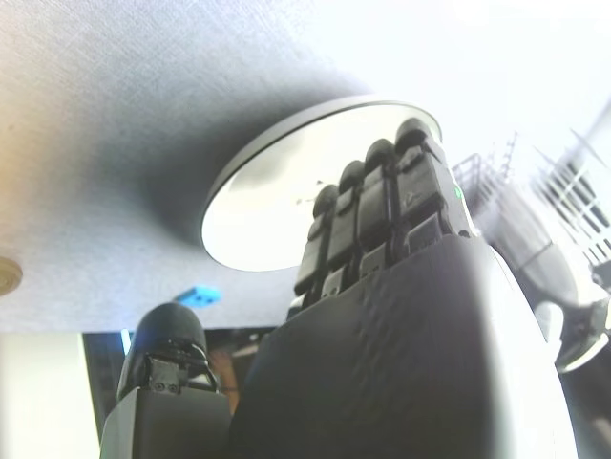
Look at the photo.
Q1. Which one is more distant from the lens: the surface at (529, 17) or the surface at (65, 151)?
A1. The surface at (529, 17)

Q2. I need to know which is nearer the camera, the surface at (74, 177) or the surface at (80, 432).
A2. The surface at (74, 177)

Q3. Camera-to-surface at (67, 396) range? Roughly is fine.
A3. ~43 centimetres

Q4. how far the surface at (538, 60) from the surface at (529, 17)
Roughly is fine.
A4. ~5 centimetres

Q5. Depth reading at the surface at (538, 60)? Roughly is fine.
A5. ~25 centimetres

